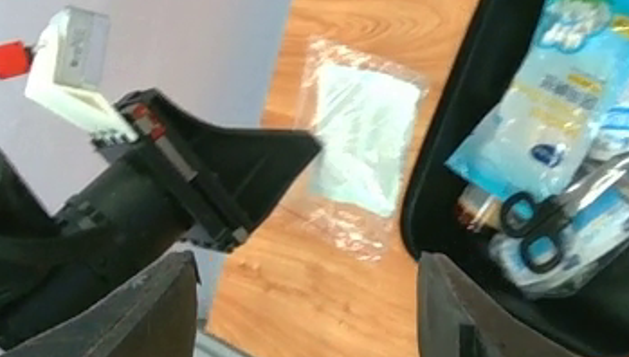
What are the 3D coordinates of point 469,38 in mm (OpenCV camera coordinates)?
(120, -107, 592)

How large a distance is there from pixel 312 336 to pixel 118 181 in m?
0.410

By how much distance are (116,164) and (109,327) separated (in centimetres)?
33.0

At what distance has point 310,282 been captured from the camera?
796 mm

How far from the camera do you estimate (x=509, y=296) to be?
55.8 cm

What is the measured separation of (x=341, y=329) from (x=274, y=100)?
0.966 feet

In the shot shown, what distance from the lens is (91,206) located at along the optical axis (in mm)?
411

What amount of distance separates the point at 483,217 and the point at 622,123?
0.407 feet

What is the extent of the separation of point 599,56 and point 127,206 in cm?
34.7

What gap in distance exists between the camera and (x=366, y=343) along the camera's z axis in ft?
2.370

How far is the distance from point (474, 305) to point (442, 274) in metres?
0.017

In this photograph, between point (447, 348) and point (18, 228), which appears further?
point (18, 228)

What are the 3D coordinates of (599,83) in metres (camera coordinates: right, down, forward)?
(0.203, -0.067, 0.544)

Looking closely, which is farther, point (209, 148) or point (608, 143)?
point (608, 143)

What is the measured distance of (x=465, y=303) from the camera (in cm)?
11.4

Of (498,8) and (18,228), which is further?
(498,8)

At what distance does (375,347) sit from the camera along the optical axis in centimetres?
71.4

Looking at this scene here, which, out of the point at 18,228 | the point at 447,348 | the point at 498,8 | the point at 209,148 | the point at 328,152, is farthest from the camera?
the point at 498,8

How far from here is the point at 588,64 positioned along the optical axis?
21.67 inches

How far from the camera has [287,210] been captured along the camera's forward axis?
2.773 feet

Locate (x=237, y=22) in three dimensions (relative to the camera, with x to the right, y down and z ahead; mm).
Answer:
(-92, -187, 933)

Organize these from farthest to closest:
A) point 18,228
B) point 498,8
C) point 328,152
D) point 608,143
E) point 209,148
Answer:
point 498,8 > point 608,143 > point 328,152 > point 209,148 > point 18,228

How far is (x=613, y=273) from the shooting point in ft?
1.787
